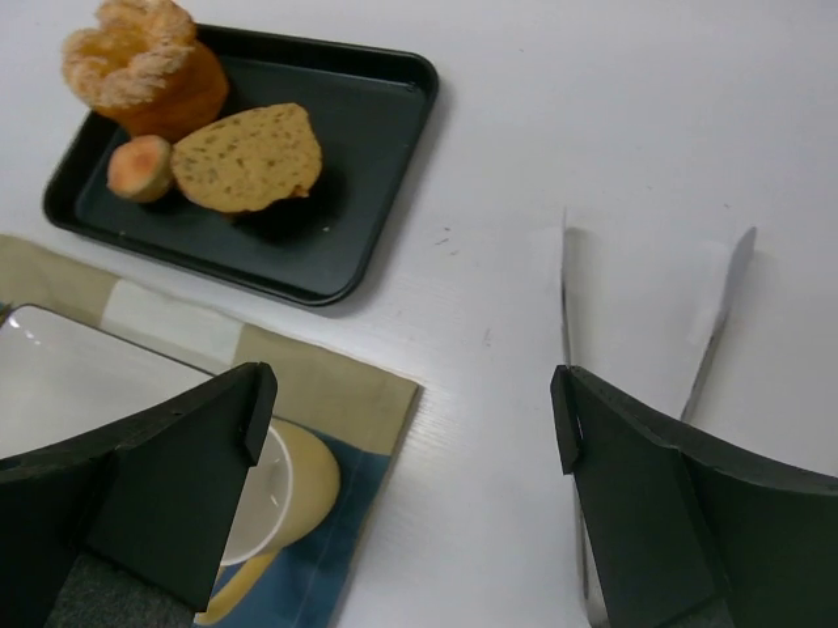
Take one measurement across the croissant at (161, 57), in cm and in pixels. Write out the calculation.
Physical span: about 11.2 cm
Endpoints: (103, 116), (194, 25)
Span in the image = sqrt((194 - 103)^2 + (116 - 25)^2) = 129 px
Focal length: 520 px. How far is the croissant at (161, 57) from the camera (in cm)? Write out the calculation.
Distance = focal length * physical span / span in the image = 520 * 11.2 / 129 = 45.1 cm
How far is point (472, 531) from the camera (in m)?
0.34
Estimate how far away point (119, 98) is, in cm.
43.2
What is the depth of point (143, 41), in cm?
45.4
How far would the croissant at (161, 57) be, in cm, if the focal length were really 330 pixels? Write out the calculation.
Distance = focal length * physical span / span in the image = 330 * 11.2 / 129 = 28.7 cm
